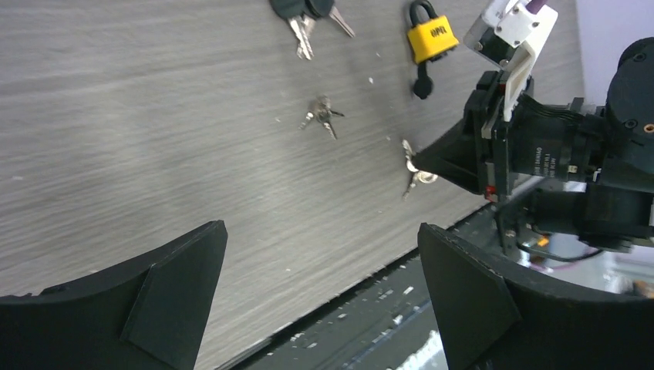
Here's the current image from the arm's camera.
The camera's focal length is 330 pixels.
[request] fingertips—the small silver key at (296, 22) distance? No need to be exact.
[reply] 8 inches
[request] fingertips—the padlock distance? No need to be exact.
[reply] 11 inches
